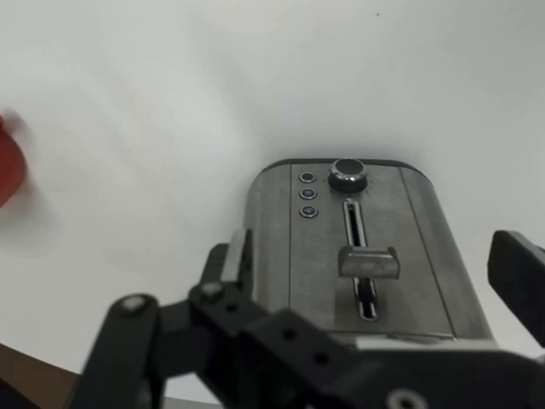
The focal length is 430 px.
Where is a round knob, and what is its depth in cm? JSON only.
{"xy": [348, 182], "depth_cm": 28.1}
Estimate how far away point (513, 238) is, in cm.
14.9
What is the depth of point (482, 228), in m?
0.37
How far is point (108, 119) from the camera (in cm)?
33.2
